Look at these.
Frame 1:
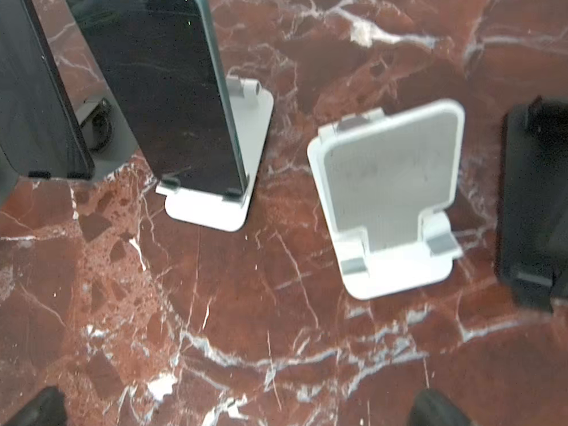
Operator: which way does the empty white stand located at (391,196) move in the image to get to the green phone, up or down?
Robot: up
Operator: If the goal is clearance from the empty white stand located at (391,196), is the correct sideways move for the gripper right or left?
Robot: left
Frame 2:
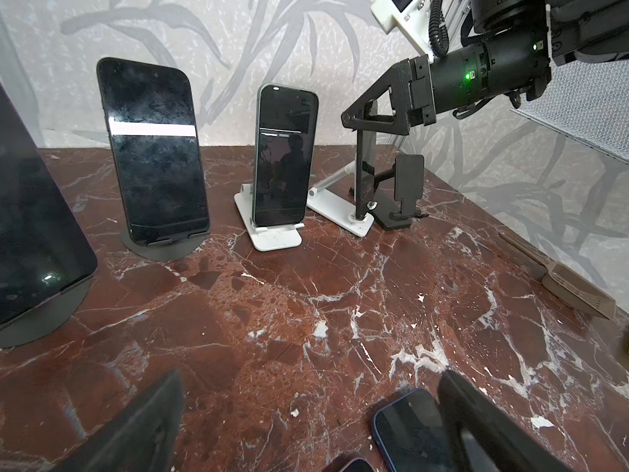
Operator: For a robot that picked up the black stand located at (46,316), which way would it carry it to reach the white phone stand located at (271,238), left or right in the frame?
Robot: right
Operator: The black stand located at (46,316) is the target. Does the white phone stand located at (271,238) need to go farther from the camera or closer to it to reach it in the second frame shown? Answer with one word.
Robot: closer
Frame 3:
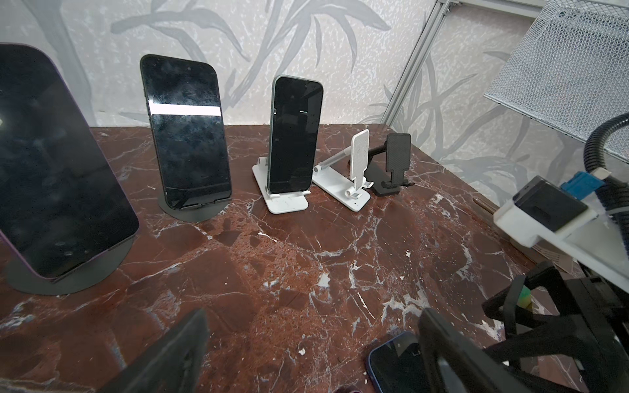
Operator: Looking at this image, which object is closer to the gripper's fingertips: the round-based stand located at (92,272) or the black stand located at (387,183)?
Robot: the round-based stand
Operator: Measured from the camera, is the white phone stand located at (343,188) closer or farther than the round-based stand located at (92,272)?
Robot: farther
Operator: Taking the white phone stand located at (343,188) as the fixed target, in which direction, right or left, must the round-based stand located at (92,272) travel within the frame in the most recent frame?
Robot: right
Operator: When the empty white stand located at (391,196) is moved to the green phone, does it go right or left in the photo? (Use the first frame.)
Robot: left
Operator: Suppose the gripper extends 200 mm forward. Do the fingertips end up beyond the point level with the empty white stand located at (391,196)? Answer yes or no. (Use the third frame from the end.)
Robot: yes
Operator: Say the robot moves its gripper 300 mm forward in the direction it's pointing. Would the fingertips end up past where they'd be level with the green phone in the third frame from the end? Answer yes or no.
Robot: yes
